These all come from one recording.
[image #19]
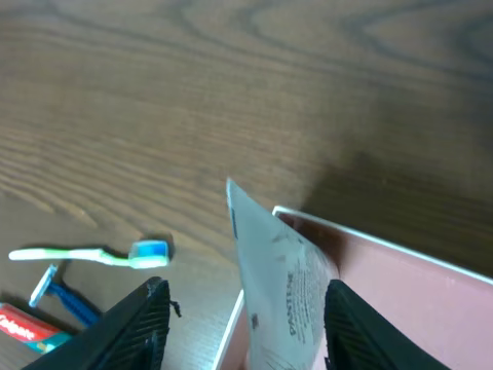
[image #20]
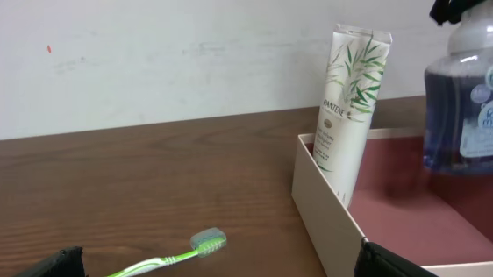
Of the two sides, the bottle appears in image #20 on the right.
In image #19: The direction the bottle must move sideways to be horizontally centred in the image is right.
